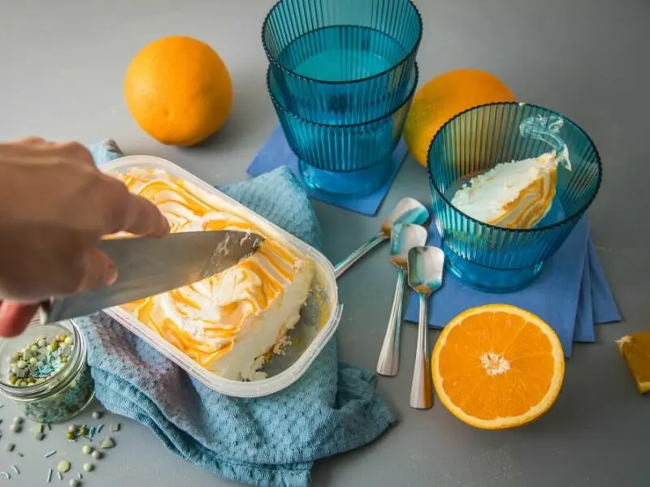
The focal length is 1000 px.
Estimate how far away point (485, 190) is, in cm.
58.8
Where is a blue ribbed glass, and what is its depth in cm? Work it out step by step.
Position in the image: (479, 157)
Opposite edges: (491, 291), (520, 103)
Span in pixels = sqrt((520 - 491)^2 + (291 - 103)^2) = 190 px
True span: about 11.3 cm
Depth = focal length * true span / span in pixels = 1000 * 11.3 / 190 = 59.5 cm
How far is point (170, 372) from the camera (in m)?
0.56
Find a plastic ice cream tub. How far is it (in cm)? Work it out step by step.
Position in the image: (299, 336)
Opposite edges: (122, 157), (307, 367)
Span in pixels = sqrt((307 - 122)^2 + (367 - 157)^2) = 280 px
True span: about 16.1 cm
Depth = focal length * true span / span in pixels = 1000 * 16.1 / 280 = 57.5 cm
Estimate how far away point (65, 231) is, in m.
0.40
